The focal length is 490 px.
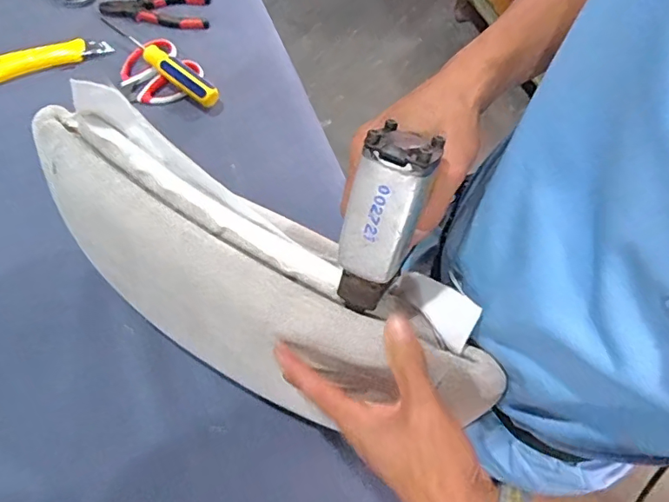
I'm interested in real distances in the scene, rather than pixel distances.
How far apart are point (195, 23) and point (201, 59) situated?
0.07 m

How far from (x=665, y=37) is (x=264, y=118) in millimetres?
521

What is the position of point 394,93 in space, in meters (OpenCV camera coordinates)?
(0.206, -0.537, 1.665)

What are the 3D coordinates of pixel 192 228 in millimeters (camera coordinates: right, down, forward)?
(-107, -17, 367)

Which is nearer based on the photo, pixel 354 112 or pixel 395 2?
pixel 354 112

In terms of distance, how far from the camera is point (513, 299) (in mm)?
319

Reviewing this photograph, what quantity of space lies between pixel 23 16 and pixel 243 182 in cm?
42.4

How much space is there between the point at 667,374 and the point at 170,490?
431mm

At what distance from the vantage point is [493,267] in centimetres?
33.2

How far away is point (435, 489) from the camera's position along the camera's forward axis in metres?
0.27

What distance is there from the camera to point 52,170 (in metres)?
0.42

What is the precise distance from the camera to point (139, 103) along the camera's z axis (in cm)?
65.3

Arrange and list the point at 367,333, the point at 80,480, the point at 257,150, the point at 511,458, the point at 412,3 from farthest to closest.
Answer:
the point at 412,3 → the point at 257,150 → the point at 80,480 → the point at 511,458 → the point at 367,333

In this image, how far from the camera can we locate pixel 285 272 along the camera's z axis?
1.184 feet

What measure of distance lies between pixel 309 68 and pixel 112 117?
138.8 centimetres

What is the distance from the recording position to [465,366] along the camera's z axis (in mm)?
347

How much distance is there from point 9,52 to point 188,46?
238 mm

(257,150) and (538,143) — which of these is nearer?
(538,143)

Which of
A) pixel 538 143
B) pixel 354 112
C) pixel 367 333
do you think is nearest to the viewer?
pixel 538 143

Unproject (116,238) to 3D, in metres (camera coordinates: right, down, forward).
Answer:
(-0.186, -0.011, 0.418)

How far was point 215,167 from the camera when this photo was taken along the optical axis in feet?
2.05

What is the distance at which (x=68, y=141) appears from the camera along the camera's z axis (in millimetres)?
400

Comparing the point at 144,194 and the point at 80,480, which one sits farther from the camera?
the point at 80,480
